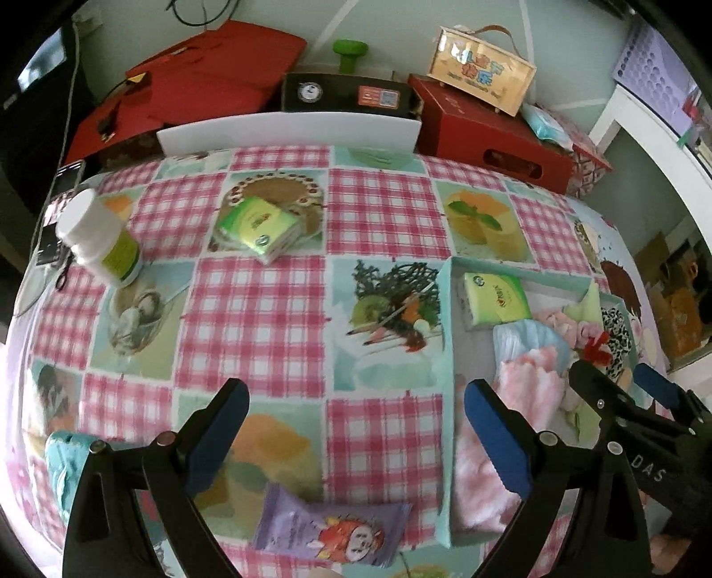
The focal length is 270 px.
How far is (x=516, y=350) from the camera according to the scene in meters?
0.181

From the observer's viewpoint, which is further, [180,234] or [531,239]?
[531,239]

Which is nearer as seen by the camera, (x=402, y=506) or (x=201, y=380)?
(x=402, y=506)

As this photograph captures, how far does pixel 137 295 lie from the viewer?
0.202 m

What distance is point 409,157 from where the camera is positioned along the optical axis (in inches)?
12.24

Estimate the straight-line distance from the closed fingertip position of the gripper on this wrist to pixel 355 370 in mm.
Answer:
67

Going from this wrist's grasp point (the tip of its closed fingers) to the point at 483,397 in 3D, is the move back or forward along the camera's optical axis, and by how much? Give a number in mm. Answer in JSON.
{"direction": "back", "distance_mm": 41}

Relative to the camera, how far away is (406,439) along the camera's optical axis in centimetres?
17.7

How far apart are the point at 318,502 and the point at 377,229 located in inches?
9.35

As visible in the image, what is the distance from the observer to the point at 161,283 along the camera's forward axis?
0.689ft

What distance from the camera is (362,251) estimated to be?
24.1cm

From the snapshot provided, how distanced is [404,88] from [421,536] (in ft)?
1.615

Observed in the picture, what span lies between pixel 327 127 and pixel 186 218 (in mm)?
219

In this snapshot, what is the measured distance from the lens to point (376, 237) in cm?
25.0

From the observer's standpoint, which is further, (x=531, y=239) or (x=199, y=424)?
(x=531, y=239)

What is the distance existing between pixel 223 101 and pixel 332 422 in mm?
404

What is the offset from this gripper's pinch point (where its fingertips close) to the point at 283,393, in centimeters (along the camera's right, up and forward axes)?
(-5.0, -2.8, 5.3)

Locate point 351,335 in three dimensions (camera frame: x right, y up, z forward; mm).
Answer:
(-3, -22, 208)

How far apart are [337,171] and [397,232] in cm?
10.5

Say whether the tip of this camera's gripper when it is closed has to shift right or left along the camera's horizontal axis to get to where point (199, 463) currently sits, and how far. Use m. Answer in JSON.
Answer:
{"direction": "left", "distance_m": 0.046}

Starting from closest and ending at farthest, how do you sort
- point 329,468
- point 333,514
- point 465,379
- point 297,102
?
point 333,514, point 329,468, point 465,379, point 297,102

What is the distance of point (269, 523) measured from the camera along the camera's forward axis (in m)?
0.130

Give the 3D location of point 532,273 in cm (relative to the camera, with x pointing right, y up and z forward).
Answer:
(17.1, 3.1, 22.2)

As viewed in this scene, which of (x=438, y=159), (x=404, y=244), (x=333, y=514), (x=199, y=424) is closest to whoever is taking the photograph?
(x=199, y=424)

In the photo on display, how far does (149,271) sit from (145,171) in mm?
185

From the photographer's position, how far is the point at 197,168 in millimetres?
269

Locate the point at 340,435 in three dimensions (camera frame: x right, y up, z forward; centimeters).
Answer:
(-1.0, -9.0, 17.5)
